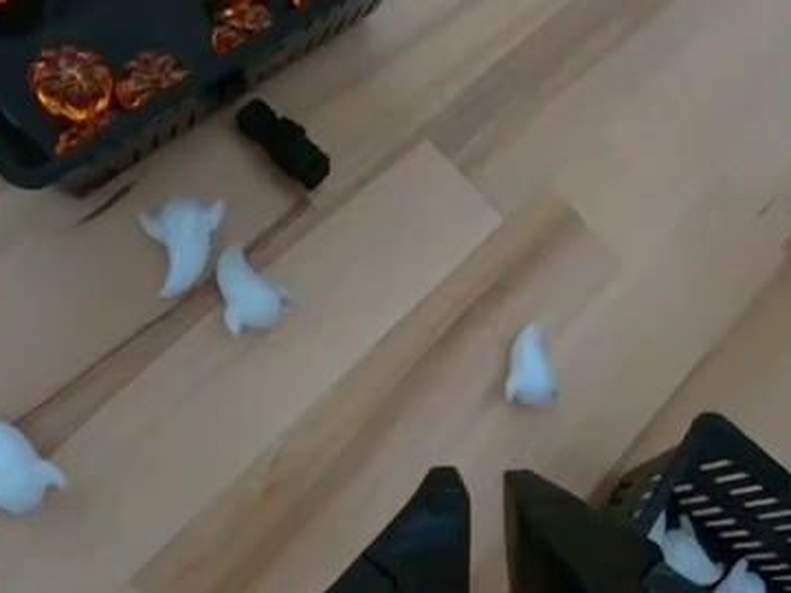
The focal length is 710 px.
With respect to the gripper tips, the lateral displacement of the white ghost at (20, 475) is 12.6 centimeters to the left.
Measured at the fingertips, my distance to the orange rounded decoration at (69, 73) is 19.9 centimeters.
The along-axis distance from the fingertips to the small black toy at (264, 126) works out to 15.2 centimeters.
For the fingertips to be even with the white ghost at (20, 475), the arm must advance 8.1 centimeters.
